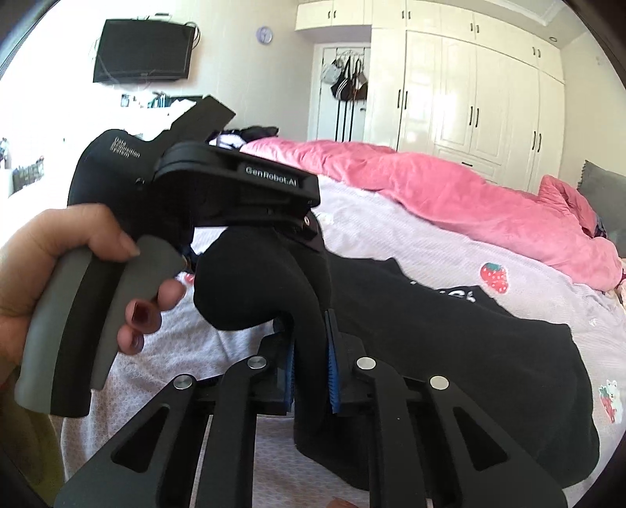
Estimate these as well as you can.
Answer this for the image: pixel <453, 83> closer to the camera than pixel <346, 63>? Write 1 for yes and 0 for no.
1

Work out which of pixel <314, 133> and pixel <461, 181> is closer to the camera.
pixel <461, 181>

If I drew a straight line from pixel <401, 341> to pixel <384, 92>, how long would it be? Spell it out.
two hundred seventy-four centimetres

